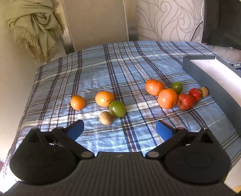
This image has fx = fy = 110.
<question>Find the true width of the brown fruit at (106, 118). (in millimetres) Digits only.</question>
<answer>26</answer>
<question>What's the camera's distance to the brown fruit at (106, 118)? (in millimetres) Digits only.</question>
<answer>184</answer>
